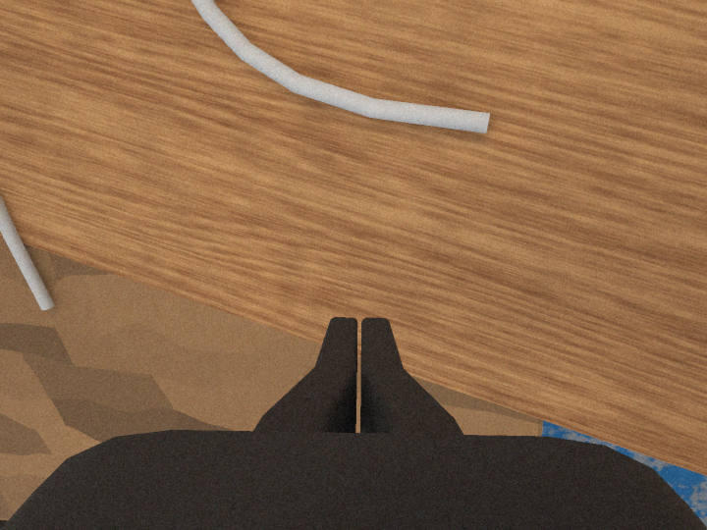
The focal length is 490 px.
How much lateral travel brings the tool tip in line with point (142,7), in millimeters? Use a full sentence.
Laterally, point (142,7) lies away from the gripper tips by 83 mm left.
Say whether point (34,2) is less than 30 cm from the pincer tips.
Yes.
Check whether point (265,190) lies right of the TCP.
No.
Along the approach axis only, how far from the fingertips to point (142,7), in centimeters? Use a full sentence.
Moving straight along its axis, the tool tip reaches the level of point (142,7) after 7.4 cm.
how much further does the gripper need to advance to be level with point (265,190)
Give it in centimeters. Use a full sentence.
To be level with point (265,190), the gripper must still advance 7.7 cm.
